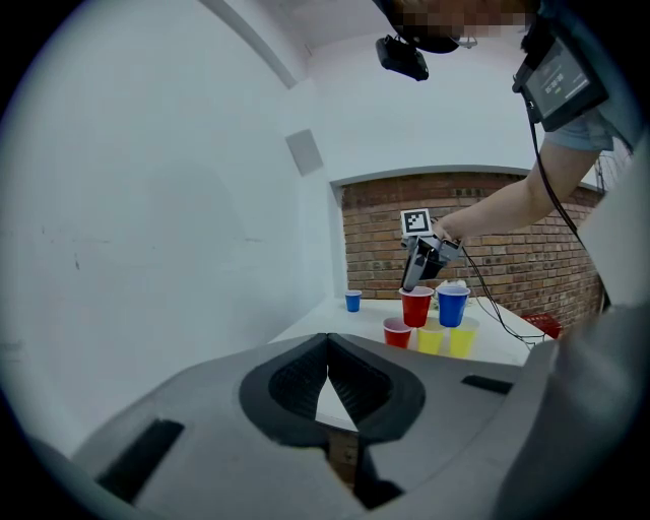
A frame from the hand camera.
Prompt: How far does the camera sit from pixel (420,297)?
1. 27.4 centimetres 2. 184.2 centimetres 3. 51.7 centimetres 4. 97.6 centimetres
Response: 1. 27.4 centimetres

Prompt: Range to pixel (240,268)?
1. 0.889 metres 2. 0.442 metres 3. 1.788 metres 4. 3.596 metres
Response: 2. 0.442 metres

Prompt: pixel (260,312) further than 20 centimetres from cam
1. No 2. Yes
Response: 2. Yes

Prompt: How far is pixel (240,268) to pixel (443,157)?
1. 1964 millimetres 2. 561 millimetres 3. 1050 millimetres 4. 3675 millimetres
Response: 3. 1050 millimetres

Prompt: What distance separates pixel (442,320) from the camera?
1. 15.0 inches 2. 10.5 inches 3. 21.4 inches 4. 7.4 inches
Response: 2. 10.5 inches

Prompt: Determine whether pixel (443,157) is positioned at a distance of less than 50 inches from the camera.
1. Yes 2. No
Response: 1. Yes

